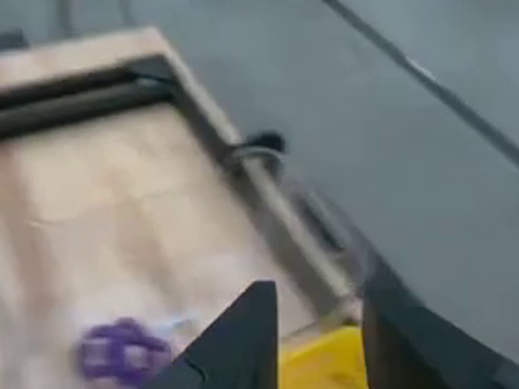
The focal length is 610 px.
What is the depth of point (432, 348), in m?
0.08
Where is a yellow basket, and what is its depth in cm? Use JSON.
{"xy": [320, 378], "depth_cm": 46.2}
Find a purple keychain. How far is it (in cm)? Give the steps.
Position in the image: (121, 352)
Edge pixels: (118, 381), (130, 319)
Size in the image = sqrt((130 - 118)^2 + (381 - 319)^2) = 63 px
Real size ≈ 4.9 cm
Depth = focal length * real size / size in the image = 610 * 4.9 / 63 = 47.4 cm
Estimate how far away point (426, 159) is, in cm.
206.6
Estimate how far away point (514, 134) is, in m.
2.20
